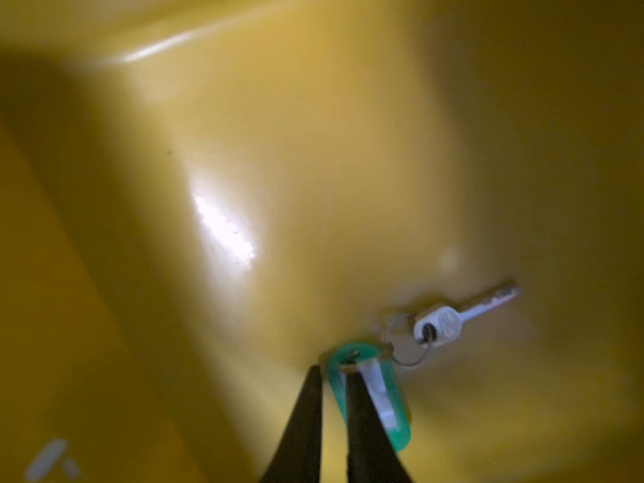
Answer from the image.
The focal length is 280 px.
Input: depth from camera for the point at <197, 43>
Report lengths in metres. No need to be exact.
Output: That's 0.07 metres.
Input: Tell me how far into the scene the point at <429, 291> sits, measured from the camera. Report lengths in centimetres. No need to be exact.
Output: Roughly 9 centimetres from the viewpoint.
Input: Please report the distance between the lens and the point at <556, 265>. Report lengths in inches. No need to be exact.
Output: It's roughly 4 inches from the lens.
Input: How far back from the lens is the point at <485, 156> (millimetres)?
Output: Estimated at 80 millimetres.
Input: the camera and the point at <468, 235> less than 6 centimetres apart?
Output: No.
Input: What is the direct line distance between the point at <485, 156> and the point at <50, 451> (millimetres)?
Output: I'd say 125 millimetres.
